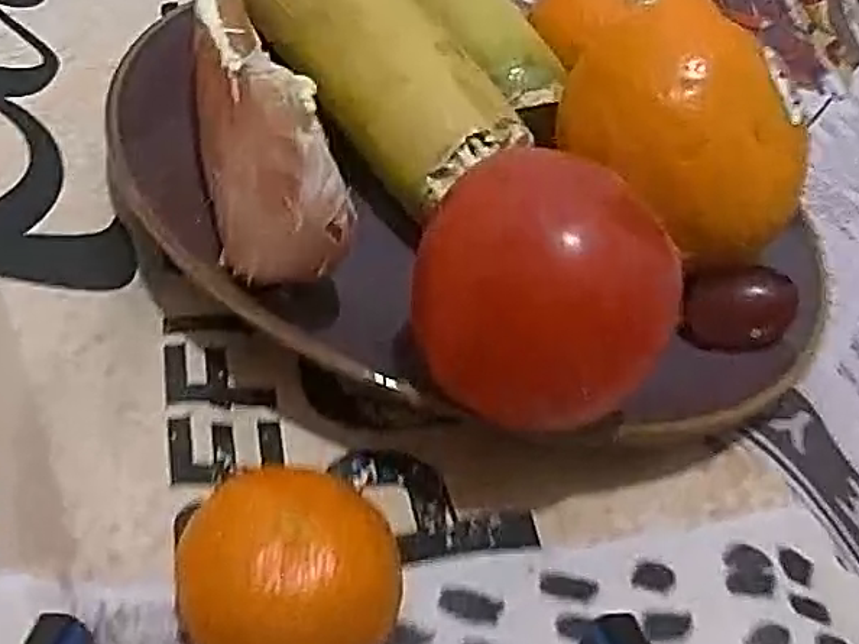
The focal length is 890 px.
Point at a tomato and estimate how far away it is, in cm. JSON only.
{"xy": [543, 284], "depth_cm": 13.6}
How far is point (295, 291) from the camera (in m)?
0.177
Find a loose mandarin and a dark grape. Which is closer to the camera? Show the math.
Loose mandarin: pixel (288, 578), depth ≈ 13.2 cm
Dark grape: pixel (739, 307), depth ≈ 19.6 cm
Compare the depths: 13.2 < 19.6
Answer: loose mandarin
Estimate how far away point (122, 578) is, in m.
0.154
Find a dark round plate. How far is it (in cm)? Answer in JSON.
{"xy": [152, 162], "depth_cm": 19.2}
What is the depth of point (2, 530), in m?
0.154
